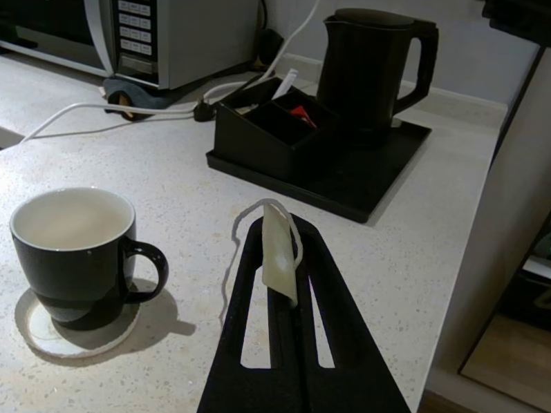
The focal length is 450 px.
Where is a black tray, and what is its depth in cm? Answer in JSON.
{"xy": [349, 181], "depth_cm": 61.7}
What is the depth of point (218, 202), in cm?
56.8
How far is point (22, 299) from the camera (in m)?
0.40
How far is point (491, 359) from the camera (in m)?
1.45
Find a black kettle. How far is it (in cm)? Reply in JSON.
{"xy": [370, 33], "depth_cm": 63.0}
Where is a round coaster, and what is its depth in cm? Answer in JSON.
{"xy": [66, 344], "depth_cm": 37.3}
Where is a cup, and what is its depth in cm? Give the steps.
Location: (72, 224)
Endpoints: (51, 191), (120, 311)
Size in the image = √((120 − 51)² + (311 − 191)²) = 138 px
Real size ≈ 11.5 cm
Distance from the camera = focal length × real size ÷ size in the image = 450 × 11.5 ÷ 138 = 37.5 cm
